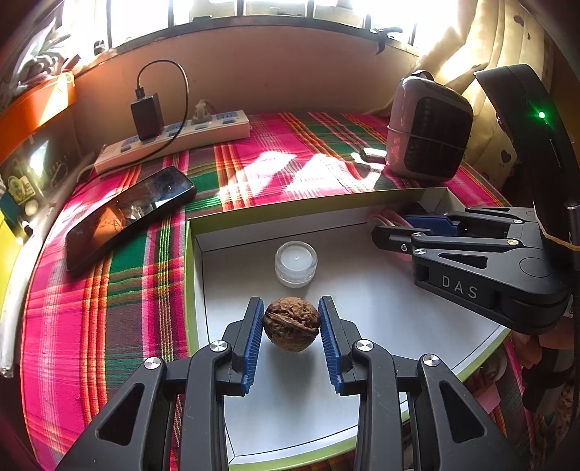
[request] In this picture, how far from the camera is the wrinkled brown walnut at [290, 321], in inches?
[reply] 4.1 inches
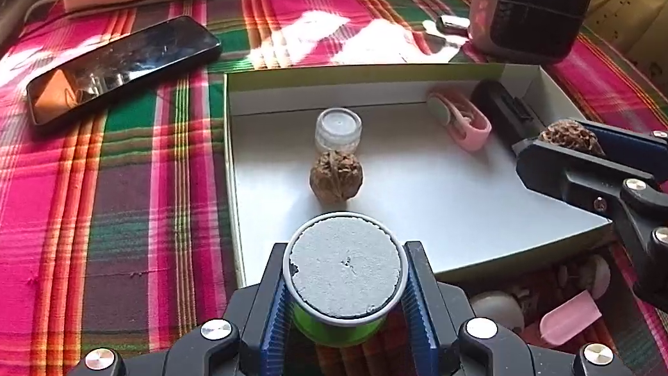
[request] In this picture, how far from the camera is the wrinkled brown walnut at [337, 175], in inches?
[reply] 7.8 inches
